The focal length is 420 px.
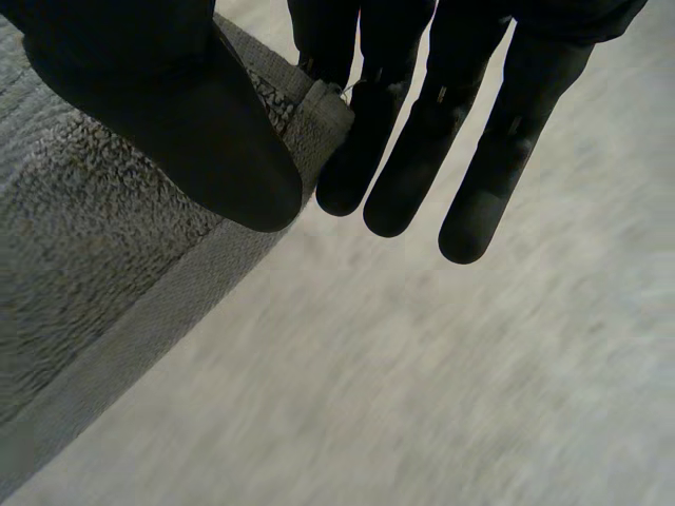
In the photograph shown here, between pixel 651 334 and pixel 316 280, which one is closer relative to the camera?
pixel 316 280

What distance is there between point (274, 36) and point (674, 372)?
32.52 inches

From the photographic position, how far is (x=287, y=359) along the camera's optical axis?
0.523m

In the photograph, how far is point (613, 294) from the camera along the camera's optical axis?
2.197 ft

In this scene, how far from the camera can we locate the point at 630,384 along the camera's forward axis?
64.5 centimetres

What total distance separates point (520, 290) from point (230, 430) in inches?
17.89

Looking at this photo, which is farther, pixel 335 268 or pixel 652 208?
pixel 652 208

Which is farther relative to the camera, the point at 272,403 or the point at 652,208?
the point at 652,208

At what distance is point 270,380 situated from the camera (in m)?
0.513

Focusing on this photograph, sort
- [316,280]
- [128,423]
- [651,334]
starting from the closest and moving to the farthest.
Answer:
[128,423]
[316,280]
[651,334]

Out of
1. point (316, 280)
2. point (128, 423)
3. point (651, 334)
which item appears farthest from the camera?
point (651, 334)

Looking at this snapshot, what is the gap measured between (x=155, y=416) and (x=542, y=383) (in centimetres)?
52.8

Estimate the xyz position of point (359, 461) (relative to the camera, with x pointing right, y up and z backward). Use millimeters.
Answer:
(32, -267, -522)

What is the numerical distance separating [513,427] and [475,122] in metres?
0.461

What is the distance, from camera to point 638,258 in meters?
0.699

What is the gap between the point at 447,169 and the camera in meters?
0.635

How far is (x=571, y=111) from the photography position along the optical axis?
0.717m

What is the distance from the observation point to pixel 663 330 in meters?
0.683

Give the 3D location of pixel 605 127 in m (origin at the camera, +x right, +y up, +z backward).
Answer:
(0.485, 0.219, -0.734)

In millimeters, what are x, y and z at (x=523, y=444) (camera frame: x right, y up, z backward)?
(268, -276, -582)

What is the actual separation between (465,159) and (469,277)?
18.4cm

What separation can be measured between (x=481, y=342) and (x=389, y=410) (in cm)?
16.8

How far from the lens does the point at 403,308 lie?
0.576 meters
